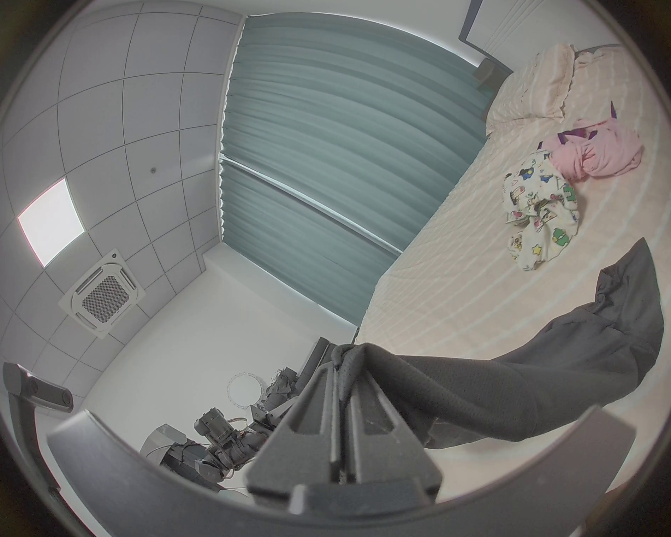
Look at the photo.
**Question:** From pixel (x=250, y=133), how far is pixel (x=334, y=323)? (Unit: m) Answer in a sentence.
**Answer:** The actual distance between pixel (x=250, y=133) and pixel (x=334, y=323) is close to 2.85 meters.

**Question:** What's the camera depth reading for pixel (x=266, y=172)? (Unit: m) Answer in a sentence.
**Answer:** The camera's distance to pixel (x=266, y=172) comes out to 1.89 meters.

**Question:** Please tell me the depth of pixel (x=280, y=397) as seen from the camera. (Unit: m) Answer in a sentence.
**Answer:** From the lens, pixel (x=280, y=397) is about 1.87 meters away.

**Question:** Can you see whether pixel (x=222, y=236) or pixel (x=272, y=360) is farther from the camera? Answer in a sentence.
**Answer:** Of the pair pixel (x=222, y=236) and pixel (x=272, y=360), the one farther out is pixel (x=222, y=236).

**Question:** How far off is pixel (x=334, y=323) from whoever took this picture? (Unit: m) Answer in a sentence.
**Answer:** Pixel (x=334, y=323) is at a depth of 2.87 meters.

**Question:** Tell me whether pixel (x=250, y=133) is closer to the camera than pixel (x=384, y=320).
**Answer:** Nope.

